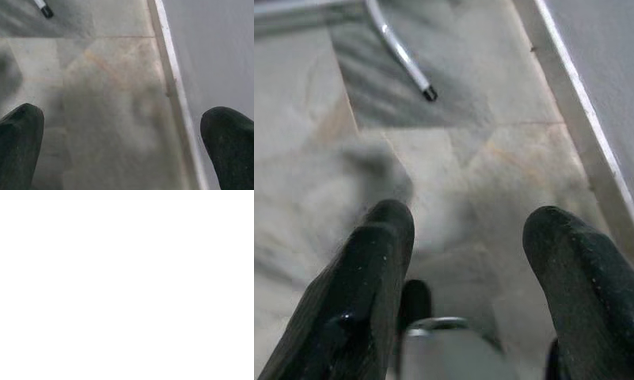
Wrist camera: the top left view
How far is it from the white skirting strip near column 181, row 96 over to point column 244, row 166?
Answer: 21.5 inches
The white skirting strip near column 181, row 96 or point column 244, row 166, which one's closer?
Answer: point column 244, row 166
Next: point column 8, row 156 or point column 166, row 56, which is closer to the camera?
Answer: point column 8, row 156
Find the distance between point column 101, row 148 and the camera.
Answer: 26.3 inches
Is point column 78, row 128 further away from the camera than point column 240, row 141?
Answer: yes
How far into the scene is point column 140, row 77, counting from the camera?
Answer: 28.3 inches
